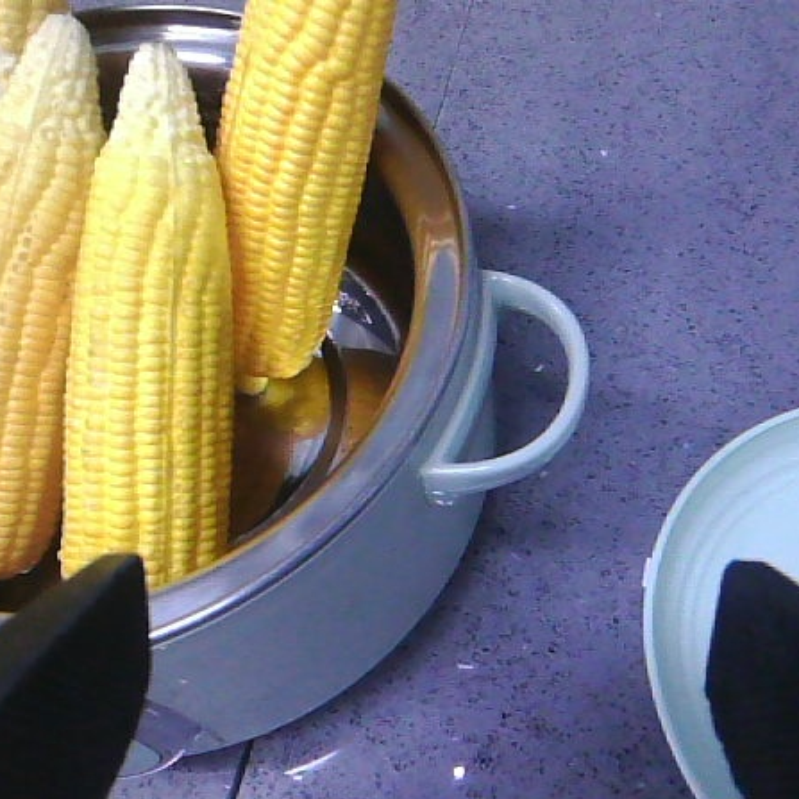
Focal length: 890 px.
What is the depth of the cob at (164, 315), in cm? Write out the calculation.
Real size: about 4.6 cm
Endpoints: (73, 313), (230, 318)
Size in the image = sqrt((230 - 73)^2 + (318 - 313)^2) = 157 px
Distance from the camera = focal length * real size / size in the image = 890 * 4.6 / 157 = 26.1 cm
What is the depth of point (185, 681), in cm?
24.1
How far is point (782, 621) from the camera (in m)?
0.102
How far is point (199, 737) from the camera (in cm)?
27.1
